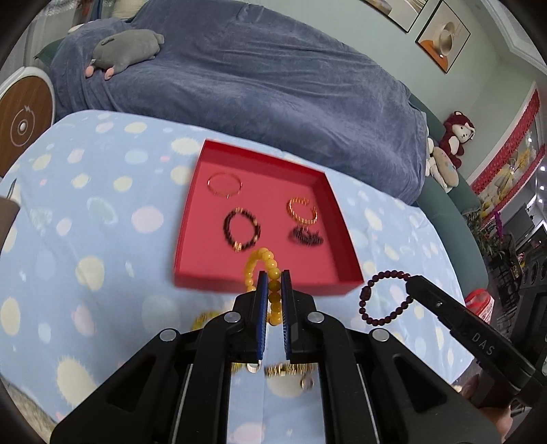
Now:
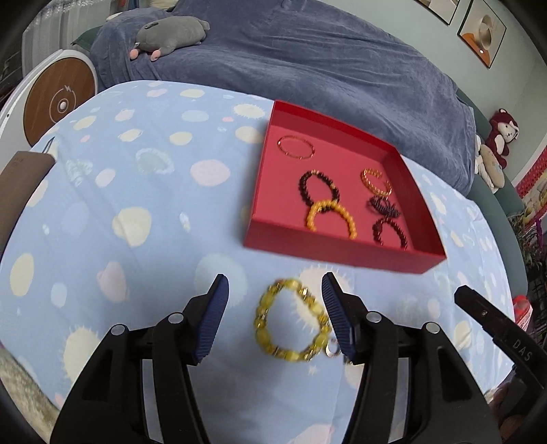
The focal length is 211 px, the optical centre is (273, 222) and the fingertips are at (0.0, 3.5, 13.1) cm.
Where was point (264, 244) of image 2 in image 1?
[191, 284]
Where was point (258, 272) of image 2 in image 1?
[188, 307]
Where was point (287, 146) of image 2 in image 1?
[215, 185]
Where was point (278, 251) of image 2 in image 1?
[204, 288]
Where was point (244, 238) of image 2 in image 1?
[174, 282]
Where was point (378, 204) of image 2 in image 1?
[301, 234]
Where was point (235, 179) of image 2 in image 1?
[168, 224]
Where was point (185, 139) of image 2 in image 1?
[127, 185]
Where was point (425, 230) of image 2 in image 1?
[346, 256]
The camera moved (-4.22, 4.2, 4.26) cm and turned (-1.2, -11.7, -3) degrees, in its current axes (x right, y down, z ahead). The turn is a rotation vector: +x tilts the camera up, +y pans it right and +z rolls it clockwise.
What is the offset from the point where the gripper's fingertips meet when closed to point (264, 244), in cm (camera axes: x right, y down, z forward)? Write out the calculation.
In image 1: (191, 284)
Lens distortion: too large to triangulate
Depth by eye ≈ 18.2 cm
Right of the camera = (x - centre x) × depth / focal length = (264 - 273) × 18.2 / 211 = -0.8 cm
Down from the camera = (y - centre y) × depth / focal length = (244 - 222) × 18.2 / 211 = 1.9 cm
From the fingertips = (right, down, depth) - fingertips = (-0.8, 1.9, 18.2) - (0.0, 3.5, 13.1) = (-0.8, -1.6, 5.1) cm
Between the fingers? no
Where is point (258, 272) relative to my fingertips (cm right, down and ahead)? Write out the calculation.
In image 1: (188, 307)
Lens distortion: too large to triangulate
Depth by eye ≈ 18.2 cm
Right of the camera = (x - centre x) × depth / focal length = (258 - 273) × 18.2 / 211 = -1.3 cm
Down from the camera = (y - centre y) × depth / focal length = (272 - 222) × 18.2 / 211 = 4.3 cm
From the fingertips = (right, down, depth) - fingertips = (-1.3, 4.3, 18.2) - (0.0, 3.5, 13.1) = (-1.3, 0.8, 5.1) cm
Between the fingers? no
